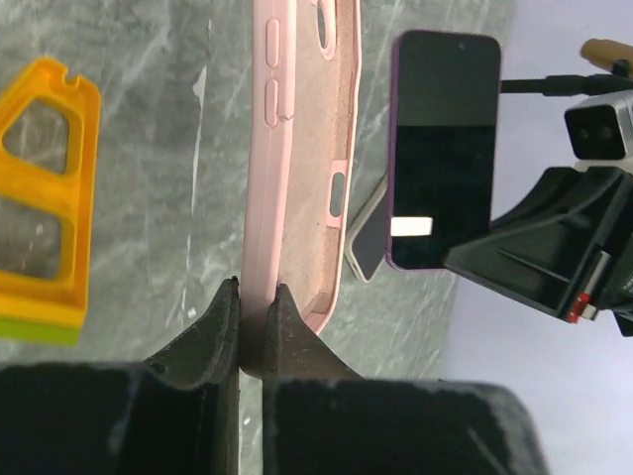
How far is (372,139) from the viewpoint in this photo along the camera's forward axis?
1.528 feet

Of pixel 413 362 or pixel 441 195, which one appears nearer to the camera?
pixel 441 195

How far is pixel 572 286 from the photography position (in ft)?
0.932

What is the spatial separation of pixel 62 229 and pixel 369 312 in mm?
397

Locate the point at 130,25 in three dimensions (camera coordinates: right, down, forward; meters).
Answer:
(-0.107, -0.122, 0.237)

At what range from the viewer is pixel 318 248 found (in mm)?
178

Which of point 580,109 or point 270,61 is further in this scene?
point 580,109

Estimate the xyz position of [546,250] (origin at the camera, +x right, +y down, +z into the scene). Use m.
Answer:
(0.148, 0.008, 0.290)

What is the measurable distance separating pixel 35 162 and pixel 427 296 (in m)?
0.589

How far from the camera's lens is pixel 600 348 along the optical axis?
2.305 feet

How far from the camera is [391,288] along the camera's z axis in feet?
1.908

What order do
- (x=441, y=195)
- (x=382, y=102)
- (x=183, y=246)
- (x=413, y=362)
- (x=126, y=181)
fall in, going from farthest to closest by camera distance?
(x=413, y=362), (x=382, y=102), (x=183, y=246), (x=441, y=195), (x=126, y=181)

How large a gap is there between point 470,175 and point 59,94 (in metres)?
0.237

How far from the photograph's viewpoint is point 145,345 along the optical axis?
0.948 feet

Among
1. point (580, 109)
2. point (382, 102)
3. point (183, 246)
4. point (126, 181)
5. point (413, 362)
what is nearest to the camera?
point (126, 181)

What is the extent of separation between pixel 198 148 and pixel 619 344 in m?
0.711

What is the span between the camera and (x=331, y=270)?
0.192 m

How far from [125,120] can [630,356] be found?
77.1cm

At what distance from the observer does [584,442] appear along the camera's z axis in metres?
0.720

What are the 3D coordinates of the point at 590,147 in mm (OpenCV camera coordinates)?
(196, -65, 324)

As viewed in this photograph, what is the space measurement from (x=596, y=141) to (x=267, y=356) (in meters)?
0.326

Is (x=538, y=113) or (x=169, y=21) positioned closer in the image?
(x=169, y=21)

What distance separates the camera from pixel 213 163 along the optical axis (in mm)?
304
